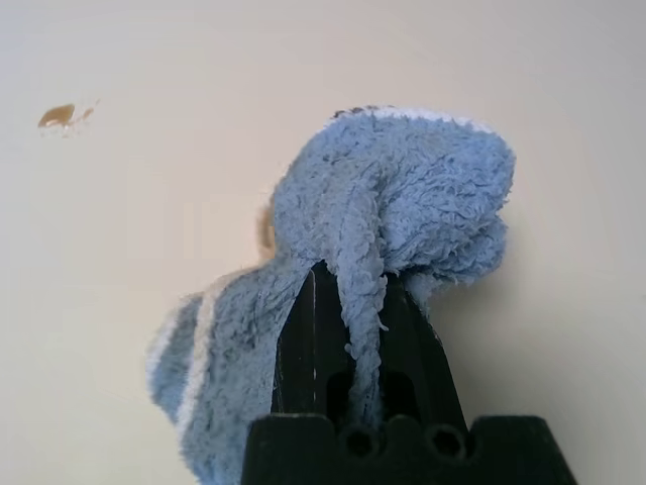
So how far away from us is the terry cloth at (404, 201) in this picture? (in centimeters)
11.4 centimeters
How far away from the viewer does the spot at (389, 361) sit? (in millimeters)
84 millimeters
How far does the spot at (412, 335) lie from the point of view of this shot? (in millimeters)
88 millimeters
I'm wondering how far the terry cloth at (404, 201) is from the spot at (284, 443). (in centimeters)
7.4 centimeters
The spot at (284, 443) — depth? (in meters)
0.060 meters
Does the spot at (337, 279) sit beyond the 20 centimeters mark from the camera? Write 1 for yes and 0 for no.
0
